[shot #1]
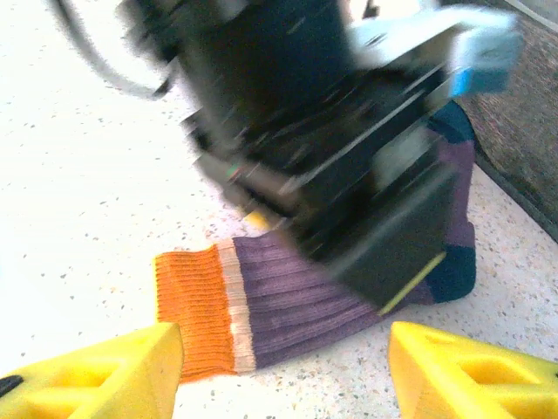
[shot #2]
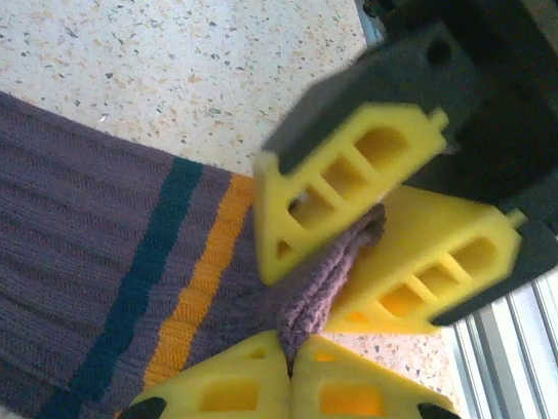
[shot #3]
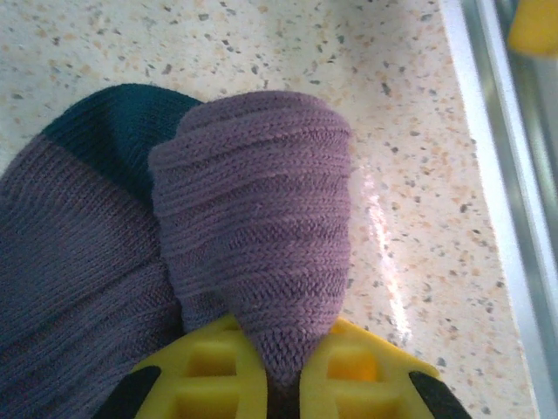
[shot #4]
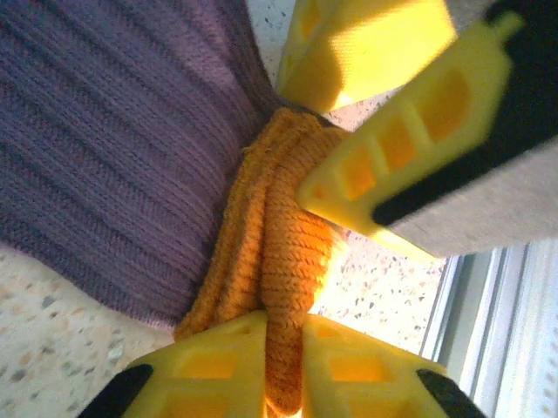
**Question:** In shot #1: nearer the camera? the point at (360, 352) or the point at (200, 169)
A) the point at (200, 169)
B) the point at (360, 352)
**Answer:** A

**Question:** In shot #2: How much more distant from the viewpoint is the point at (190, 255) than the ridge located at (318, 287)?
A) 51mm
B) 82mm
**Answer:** A

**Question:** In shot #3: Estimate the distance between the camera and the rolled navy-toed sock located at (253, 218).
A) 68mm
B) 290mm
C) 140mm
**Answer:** A

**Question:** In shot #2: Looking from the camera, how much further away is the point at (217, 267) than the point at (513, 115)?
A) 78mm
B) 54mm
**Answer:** B

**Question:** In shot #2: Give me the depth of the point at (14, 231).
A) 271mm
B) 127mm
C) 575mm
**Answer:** B

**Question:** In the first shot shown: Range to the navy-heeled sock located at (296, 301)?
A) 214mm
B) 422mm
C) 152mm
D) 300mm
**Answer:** A

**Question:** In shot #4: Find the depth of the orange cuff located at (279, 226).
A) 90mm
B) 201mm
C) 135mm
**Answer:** A

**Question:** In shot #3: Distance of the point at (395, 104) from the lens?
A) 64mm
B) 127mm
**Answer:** B

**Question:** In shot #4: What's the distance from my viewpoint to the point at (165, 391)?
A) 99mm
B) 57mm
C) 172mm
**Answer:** B

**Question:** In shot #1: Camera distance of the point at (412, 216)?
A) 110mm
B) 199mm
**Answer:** A

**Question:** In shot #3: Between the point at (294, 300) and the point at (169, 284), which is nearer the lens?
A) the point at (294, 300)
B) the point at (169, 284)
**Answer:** A

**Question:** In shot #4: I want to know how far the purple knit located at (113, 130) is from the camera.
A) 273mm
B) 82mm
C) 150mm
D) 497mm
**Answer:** B

